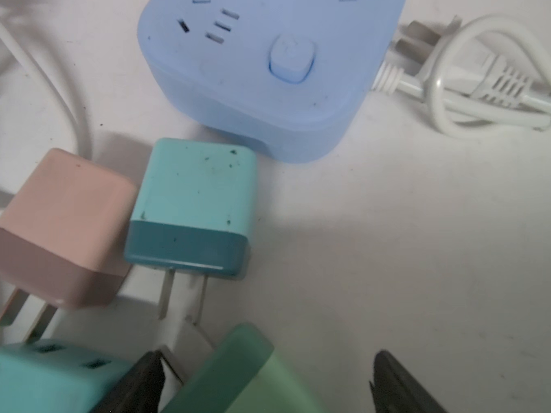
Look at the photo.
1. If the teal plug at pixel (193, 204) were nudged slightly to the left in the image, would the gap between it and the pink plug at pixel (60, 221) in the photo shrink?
yes
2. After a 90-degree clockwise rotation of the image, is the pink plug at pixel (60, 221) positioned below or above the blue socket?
above
